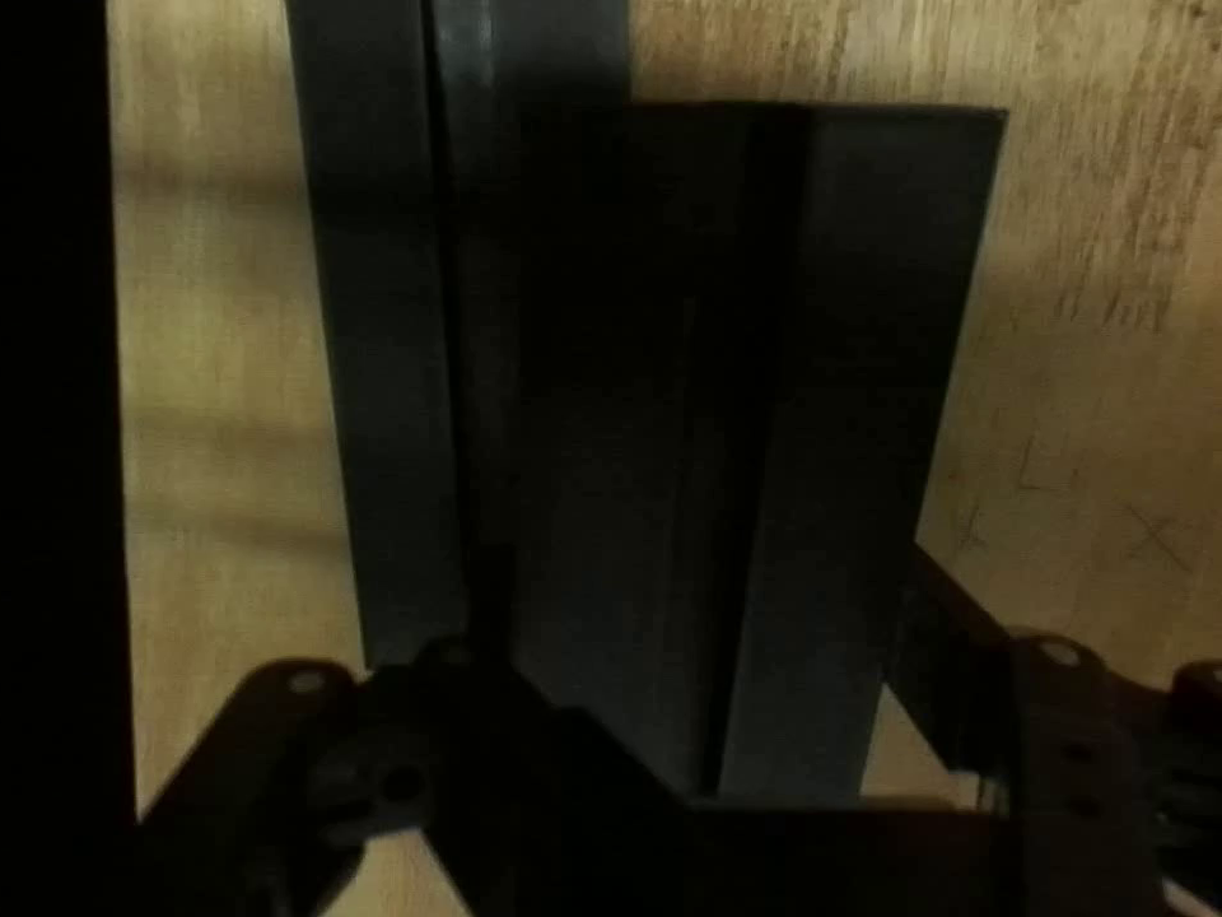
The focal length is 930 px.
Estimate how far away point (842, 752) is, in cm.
15.7
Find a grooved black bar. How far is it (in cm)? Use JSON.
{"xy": [353, 36], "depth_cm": 17.3}
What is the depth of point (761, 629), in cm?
14.8
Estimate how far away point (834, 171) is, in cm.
12.4
